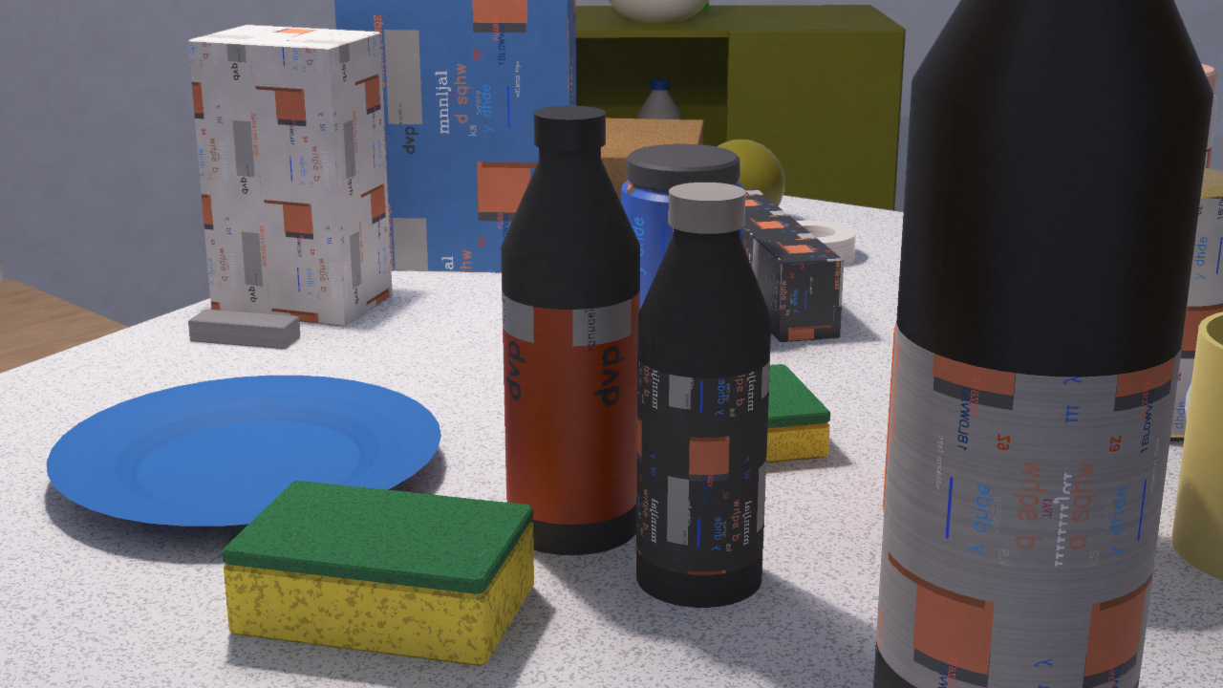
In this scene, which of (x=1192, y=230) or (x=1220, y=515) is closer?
(x=1192, y=230)

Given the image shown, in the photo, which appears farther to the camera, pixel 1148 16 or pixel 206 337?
pixel 206 337

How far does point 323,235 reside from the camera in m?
0.973

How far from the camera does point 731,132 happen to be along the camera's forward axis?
2.380 m

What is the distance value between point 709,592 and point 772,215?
1.461 feet

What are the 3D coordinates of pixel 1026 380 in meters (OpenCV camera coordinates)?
(0.122, 0.011, 0.468)

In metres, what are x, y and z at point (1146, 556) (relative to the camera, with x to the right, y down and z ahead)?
(0.168, 0.067, 0.501)

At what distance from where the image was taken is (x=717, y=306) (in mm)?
614

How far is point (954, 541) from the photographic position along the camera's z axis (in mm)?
494

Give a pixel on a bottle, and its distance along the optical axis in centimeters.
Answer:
[571, 343], 66.4 centimeters

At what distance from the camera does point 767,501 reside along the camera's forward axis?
75.0 cm

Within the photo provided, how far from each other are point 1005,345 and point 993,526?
0.191 feet

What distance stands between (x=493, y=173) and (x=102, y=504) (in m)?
0.434

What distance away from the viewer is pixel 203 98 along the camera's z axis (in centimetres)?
97.0

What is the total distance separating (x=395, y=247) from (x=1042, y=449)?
0.690m

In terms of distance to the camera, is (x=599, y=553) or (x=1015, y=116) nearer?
(x=1015, y=116)

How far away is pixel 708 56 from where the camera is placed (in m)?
2.631

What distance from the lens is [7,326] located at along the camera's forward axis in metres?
2.140
